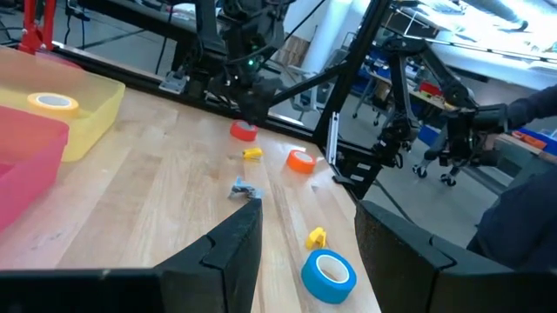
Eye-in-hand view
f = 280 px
fingers to the pink bin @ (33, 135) forward along the gripper's axis:
0.21 m
the pink bin left/right of gripper:
Left
